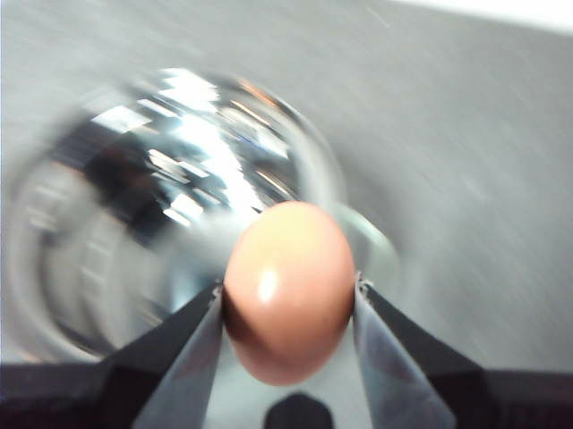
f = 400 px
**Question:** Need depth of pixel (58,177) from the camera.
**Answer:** 300 millimeters or so.

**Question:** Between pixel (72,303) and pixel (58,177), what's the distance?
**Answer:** My estimate is 94 millimeters.

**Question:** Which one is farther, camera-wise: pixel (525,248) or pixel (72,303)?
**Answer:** That would be pixel (525,248).

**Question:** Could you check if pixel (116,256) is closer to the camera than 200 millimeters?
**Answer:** no

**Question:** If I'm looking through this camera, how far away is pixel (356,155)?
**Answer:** Pixel (356,155) sits about 432 millimeters away.

